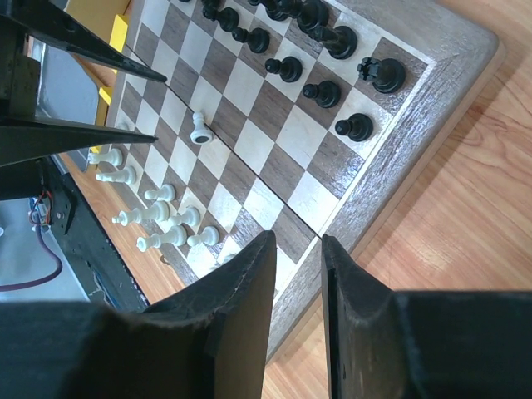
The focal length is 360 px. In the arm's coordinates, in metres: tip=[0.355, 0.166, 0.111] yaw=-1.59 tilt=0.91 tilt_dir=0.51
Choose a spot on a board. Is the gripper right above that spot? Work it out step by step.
Board: at (282, 178)
Where the gripper would land: (368, 215)
Gap right in the picture ≈ -0.064 m
Gap up in the picture ≈ 0.020 m
Picture right, in the arm's axes = (cos(yaw), sin(yaw)) = (cos(-1.59), sin(-1.59)) = (-0.019, -1.000)
Picture up, in the arm's axes = (-sin(yaw), cos(yaw)) = (1.000, -0.019)
Move = gap right · picture right + gap up · picture up = -0.064 · (-0.019, -1.000) + 0.020 · (1.000, -0.019) = (0.021, 0.064) m
New position = tip + move = (0.355, 0.166) + (0.021, 0.064) = (0.376, 0.230) m
Distance to move = √(0.021² + 0.064²) = 0.067 m
Lined up (within 0.02 m)? 0.067 ≥ 0.02, so no
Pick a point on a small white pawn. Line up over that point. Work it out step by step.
Small white pawn: at (113, 157)
Where the gripper would land: (368, 215)
Gap right in the picture ≈ -0.279 m
Gap up in the picture ≈ 0.035 m
Picture right, in the arm's axes = (cos(yaw), sin(yaw)) = (cos(-1.59), sin(-1.59)) = (-0.019, -1.000)
Picture up, in the arm's axes = (-sin(yaw), cos(yaw)) = (1.000, -0.019)
Move = gap right · picture right + gap up · picture up = -0.279 · (-0.019, -1.000) + 0.035 · (1.000, -0.019) = (0.040, 0.278) m
New position = tip + move = (0.355, 0.166) + (0.040, 0.278) = (0.395, 0.444) m
Distance to move = √(0.040² + 0.278²) = 0.281 m
Lined up before the move (within 0.02 m)? 0.281 ≥ 0.02, so no
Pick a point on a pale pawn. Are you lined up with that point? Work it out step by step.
Pale pawn: at (208, 237)
Where the gripper would land: (368, 215)
Gap right in the picture ≈ -0.141 m
Gap up in the picture ≈ -0.031 m
Picture right, in the arm's axes = (cos(yaw), sin(yaw)) = (cos(-1.59), sin(-1.59)) = (-0.019, -1.000)
Picture up, in the arm's axes = (-sin(yaw), cos(yaw)) = (1.000, -0.019)
Move = gap right · picture right + gap up · picture up = -0.141 · (-0.019, -1.000) + (-0.031) · (1.000, -0.019) = (-0.028, 0.142) m
New position = tip + move = (0.355, 0.166) + (-0.028, 0.142) = (0.327, 0.308) m
Distance to move = √((-0.028)² + 0.142²) = 0.145 m
Lined up (within 0.02 m)? 0.145 ≥ 0.02, so no
